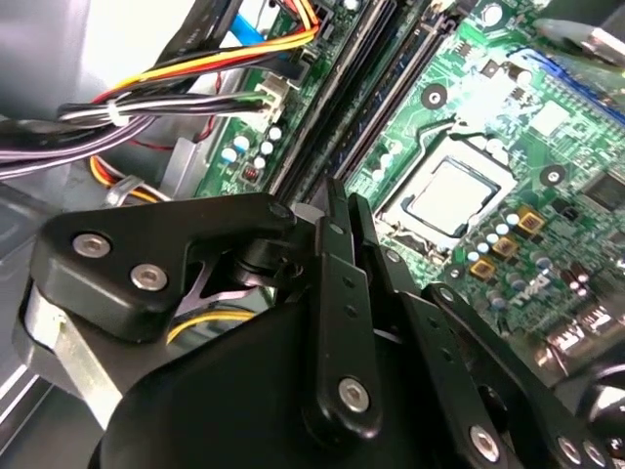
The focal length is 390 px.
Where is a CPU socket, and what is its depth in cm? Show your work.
Position in the image: (447, 192)
Opposite edges: (406, 238), (485, 152)
Apparent size = √((485 - 406)² + (238 - 152)²) = 117 px
Real size ≈ 6.1 cm
Distance from the camera = focal length · real size / apparent size = 390 · 6.1 / 117 = 20.3 cm
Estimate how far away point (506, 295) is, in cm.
23.9
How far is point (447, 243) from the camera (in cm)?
21.8
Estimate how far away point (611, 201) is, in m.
0.199
